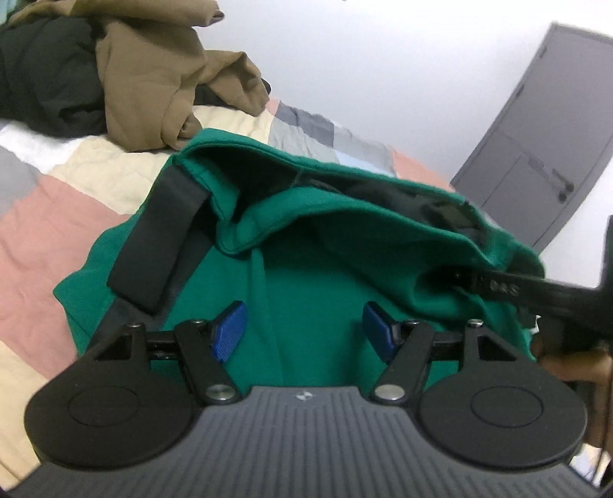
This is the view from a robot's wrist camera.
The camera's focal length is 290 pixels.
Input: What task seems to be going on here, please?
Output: Handling or folding clothes
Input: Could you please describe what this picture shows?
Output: A gripper with blue-tipped fingers is over a green and black garment on a patchwork-patterned surface, with brown and black clothing behind it and another dark gripper or arm at the right.
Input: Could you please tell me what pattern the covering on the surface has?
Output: It has a patchwork of pale blocks in colours such as pink, cream, grey and white.
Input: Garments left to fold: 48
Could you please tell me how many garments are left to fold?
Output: There are 48 garments left to fold.
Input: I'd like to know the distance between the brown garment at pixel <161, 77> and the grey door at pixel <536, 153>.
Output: 2.08 m
